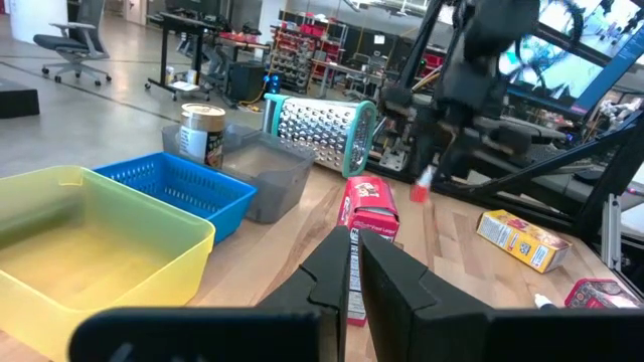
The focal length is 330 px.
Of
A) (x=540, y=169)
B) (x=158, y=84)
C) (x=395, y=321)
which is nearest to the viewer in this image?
(x=395, y=321)

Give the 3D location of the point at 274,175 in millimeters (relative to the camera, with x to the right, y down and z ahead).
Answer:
(-66, -11, 428)

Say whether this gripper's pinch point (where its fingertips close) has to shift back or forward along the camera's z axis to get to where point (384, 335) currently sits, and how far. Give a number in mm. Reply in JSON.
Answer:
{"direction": "back", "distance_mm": 33}

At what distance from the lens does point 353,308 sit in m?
0.28

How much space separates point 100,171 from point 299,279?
0.41 meters

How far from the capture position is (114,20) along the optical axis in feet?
15.15

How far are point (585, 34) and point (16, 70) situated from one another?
13.046 feet

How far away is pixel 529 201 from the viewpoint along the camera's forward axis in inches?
33.09

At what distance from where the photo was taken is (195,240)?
316mm

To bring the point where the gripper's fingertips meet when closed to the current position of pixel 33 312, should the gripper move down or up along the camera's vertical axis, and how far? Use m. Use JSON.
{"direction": "down", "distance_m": 0.066}

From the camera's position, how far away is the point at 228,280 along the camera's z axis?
35.6 cm

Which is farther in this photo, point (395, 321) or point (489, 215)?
point (489, 215)

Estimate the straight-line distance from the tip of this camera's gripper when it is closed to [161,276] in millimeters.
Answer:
193

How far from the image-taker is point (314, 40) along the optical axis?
12.158 feet

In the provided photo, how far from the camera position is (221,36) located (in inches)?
151.93

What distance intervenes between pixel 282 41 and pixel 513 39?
3.81 metres

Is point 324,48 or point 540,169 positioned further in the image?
point 324,48

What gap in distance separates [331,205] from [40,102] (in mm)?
2834

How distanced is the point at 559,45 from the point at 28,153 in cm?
250.9

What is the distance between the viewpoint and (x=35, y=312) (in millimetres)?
212

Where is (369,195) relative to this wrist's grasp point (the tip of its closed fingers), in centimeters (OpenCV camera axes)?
(3.1, -0.8, 19.0)

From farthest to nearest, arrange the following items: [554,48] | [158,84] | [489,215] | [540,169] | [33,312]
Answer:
[158,84]
[554,48]
[540,169]
[489,215]
[33,312]

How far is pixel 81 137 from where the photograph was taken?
6.707 ft

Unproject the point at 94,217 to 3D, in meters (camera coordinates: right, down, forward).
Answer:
(-0.257, 0.038, 0.359)

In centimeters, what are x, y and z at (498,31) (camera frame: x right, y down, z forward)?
(17.6, -15.4, 32.7)

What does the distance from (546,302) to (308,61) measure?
146.01 inches

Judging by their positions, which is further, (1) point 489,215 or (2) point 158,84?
(2) point 158,84
